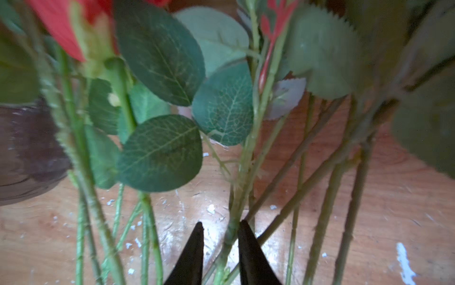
Input: Trading the positions of the brown vase at (x=35, y=164) and the thin green stem at (x=340, y=268), which of them, the thin green stem at (x=340, y=268) or the brown vase at (x=35, y=164), moves to the right?
Output: The brown vase.
Input: If the gripper's lateral error is its position minus the thin green stem at (x=340, y=268)'s, with leftward positive in the camera view, is that error negative or positive?
Output: Positive.
Input: Sweeping sideways from the photo's centre, which direction gets you to the edge without ever passing the brown vase at (x=35, y=164), left or right?
Output: Right.
Input: Scanning the photo from top to bottom, do you reach the thin green stem at (x=340, y=268) before the brown vase at (x=35, y=164)?
Output: No.
